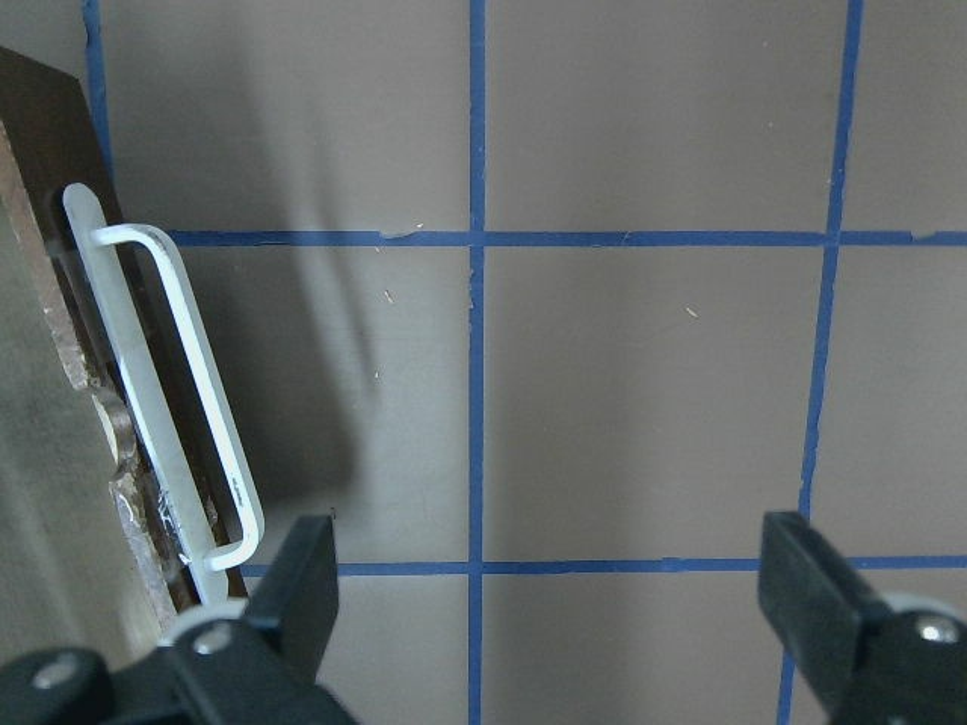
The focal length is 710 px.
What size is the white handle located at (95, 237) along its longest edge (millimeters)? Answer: 164 millimeters.
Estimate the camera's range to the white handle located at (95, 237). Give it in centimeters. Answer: 30.5 centimeters.
